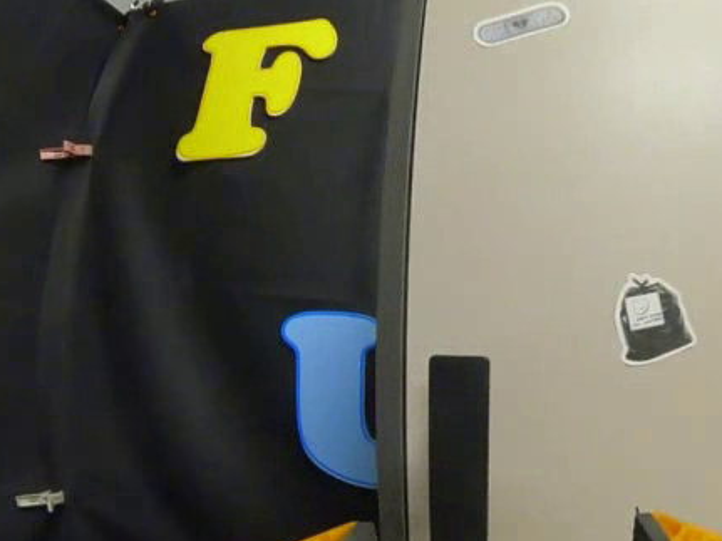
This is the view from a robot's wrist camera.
### Locate the cabinet and estimate the distance from the camera (millimeters).
column 692, row 168, 228 mm

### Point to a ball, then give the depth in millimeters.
No ball in view.

### Find the black vertical handle and give the pixel.
column 458, row 469

